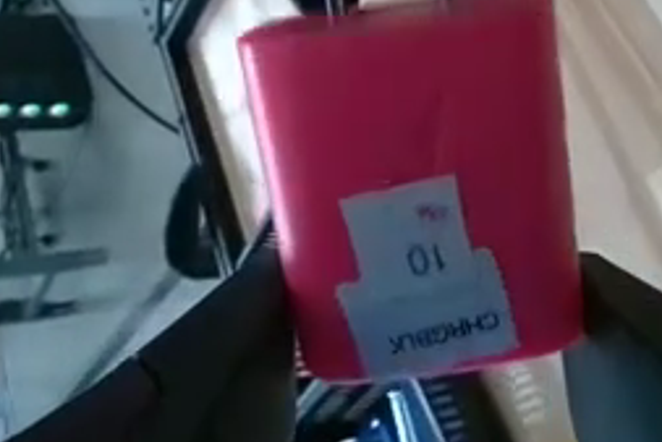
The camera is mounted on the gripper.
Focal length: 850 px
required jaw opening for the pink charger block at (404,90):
3 cm
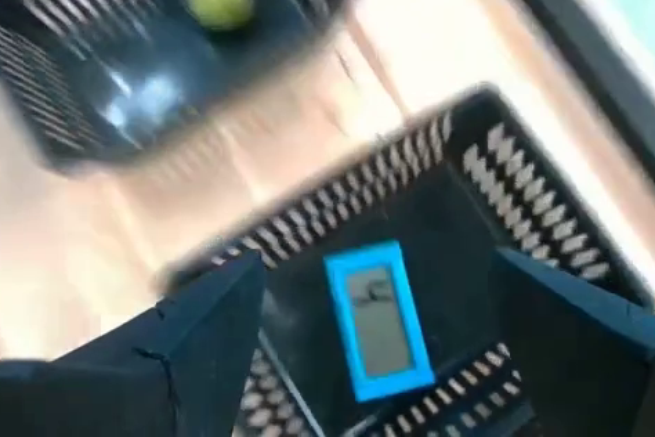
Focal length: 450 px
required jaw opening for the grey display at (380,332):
2 cm
